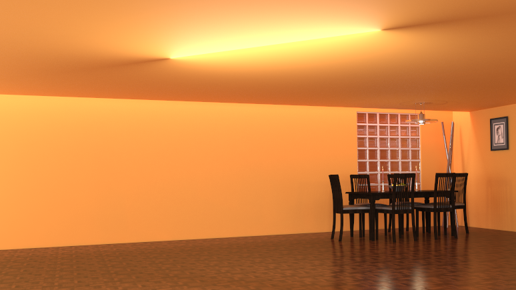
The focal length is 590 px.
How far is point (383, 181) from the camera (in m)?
7.348
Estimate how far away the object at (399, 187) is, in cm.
754.7
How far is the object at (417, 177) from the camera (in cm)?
766.3
